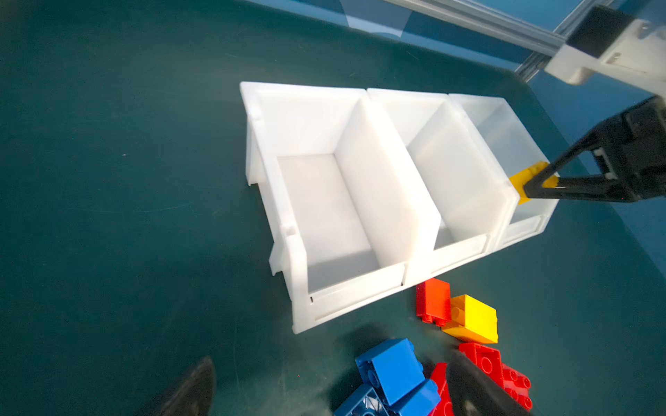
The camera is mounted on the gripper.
- If I pad the canvas so the yellow lego located at (472, 325) ends up centred, which side needs no padding, right or left?
[1] right
[2] left
- 2
- In the camera view, is neither 'the gripper is right of the yellow lego located at (472, 325)' nor 'the yellow lego located at (472, 325) is left of the gripper' false?
[1] no
[2] yes
- 1
- If paint floods the photo upward from the bottom, does the red lego located at (433, 291) stay clear of it longer than the blue lego located at (389, 366)?
[1] no
[2] yes
- 2
